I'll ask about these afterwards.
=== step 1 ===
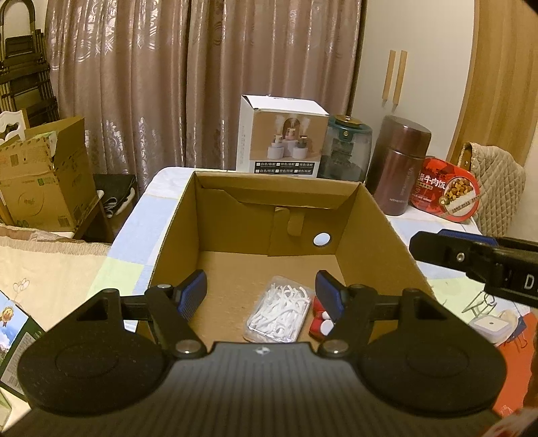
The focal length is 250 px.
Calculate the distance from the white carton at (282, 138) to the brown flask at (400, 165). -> About 24.2 centimetres, straight-line.
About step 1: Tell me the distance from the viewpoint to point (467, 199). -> 45.9 centimetres, roughly.
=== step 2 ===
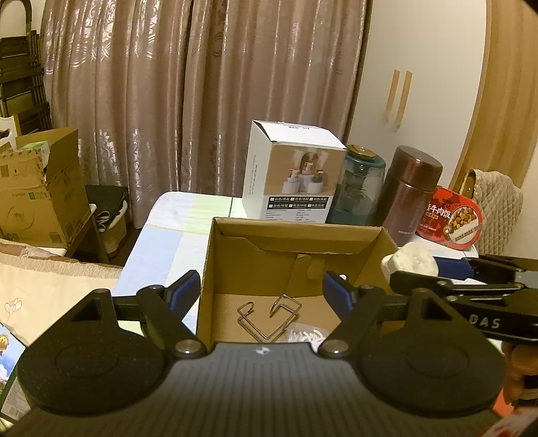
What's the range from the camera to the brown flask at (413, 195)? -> That's 42.9 centimetres.
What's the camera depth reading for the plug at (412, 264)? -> It's roughly 18.3 centimetres from the lens.
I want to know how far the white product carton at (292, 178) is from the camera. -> 38.8 centimetres or so.
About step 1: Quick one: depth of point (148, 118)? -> Somewhere near 125.2 centimetres.
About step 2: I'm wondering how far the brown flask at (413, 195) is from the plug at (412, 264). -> It's about 30.9 centimetres.
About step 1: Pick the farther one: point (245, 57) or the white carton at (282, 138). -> The more distant is point (245, 57).
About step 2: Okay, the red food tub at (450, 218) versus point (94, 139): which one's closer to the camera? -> The red food tub at (450, 218) is the nearer one.
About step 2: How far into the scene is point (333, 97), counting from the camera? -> Somewhere near 124.0 centimetres.
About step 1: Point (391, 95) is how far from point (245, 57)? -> I get 76.3 centimetres.
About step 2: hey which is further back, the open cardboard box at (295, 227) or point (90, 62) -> The more distant is point (90, 62).
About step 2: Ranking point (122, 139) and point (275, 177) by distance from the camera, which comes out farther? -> Point (122, 139) is deeper.
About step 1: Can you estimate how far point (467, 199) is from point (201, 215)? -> 59.5 centimetres
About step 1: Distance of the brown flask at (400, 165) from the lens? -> I'd estimate 43.4 centimetres.
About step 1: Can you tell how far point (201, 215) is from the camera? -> 32.1 centimetres or so.
